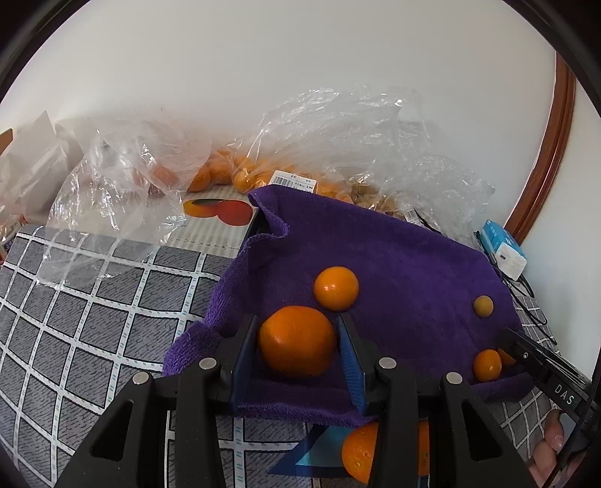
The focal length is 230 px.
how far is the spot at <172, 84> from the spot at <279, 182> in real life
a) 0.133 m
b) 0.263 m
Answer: b) 0.263 m
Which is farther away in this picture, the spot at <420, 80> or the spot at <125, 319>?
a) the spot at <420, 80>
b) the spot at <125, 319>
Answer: a) the spot at <420, 80>
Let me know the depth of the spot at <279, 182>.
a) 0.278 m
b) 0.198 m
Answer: a) 0.278 m
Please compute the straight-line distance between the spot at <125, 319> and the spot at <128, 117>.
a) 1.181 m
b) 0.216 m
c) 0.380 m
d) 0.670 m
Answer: c) 0.380 m
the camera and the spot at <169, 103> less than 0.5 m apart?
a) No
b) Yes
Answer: b) Yes
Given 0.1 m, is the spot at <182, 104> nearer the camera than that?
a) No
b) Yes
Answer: a) No
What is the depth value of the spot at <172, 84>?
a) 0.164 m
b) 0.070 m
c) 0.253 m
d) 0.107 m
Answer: c) 0.253 m
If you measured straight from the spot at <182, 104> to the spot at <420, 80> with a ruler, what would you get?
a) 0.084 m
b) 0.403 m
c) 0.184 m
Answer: b) 0.403 m
